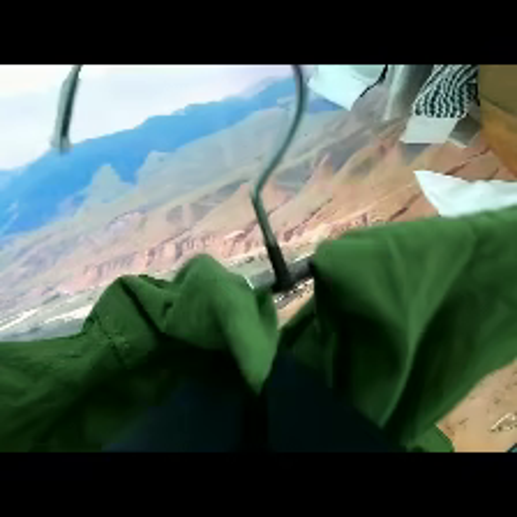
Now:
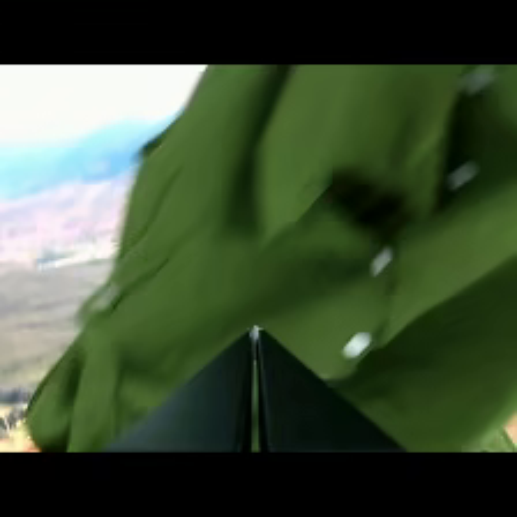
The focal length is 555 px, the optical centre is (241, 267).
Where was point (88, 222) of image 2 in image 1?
out of view
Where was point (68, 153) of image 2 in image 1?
out of view
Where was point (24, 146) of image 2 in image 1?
out of view
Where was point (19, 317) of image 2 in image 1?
out of view
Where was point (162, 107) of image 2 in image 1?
[23, 158]
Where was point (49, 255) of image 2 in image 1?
out of view
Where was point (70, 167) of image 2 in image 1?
out of view
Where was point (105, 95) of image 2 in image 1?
out of view
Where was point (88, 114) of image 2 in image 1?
out of view
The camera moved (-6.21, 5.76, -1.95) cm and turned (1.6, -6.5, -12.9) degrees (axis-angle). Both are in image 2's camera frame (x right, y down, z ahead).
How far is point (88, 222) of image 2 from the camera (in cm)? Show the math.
Match in image 1: out of view, so can't triangulate
Depth ~ 73.3 cm
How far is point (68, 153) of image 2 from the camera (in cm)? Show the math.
Match in image 1: out of view, so can't triangulate
Depth ~ 78.3 cm
